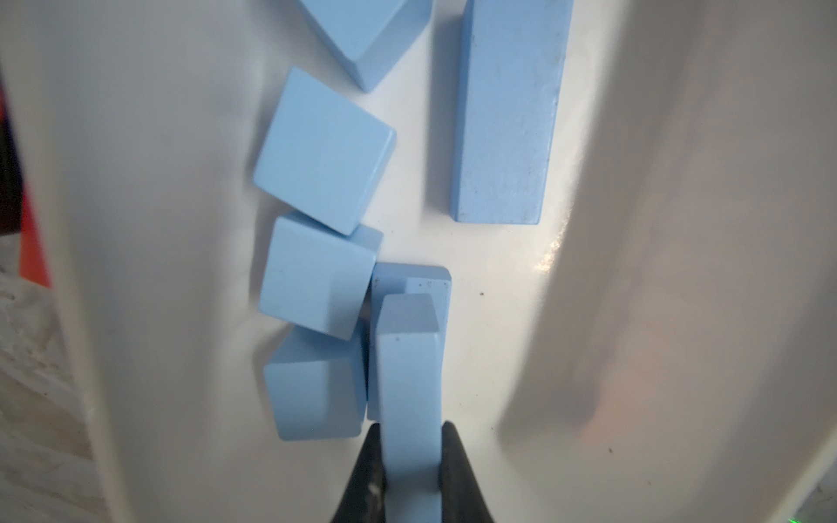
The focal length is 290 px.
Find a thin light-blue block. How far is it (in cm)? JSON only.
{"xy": [512, 33], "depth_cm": 8.4}
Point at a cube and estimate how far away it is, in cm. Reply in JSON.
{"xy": [318, 271], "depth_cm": 8.7}
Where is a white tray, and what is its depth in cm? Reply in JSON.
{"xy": [641, 354], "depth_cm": 11.2}
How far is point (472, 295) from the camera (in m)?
0.121
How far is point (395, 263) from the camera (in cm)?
11.4
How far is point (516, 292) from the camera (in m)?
0.121
